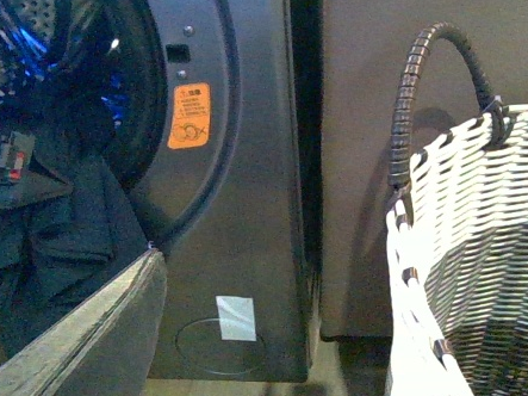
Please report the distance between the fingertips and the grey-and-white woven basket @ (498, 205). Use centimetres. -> Approximately 35.0 centimetres
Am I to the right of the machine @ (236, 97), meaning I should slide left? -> Yep
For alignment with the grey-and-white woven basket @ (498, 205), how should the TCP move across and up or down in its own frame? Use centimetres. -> Right: 15.6 centimetres, down: 17.8 centimetres
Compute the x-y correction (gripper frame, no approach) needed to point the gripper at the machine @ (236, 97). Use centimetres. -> Left: 7.0 centimetres, down: 9.1 centimetres
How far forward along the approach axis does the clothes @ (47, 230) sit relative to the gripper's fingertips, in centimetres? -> Approximately 26.4 centimetres
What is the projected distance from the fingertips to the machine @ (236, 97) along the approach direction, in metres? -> Approximately 0.293 metres
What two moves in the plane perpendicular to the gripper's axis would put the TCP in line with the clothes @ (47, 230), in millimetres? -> Left: 252 millimetres, down: 213 millimetres
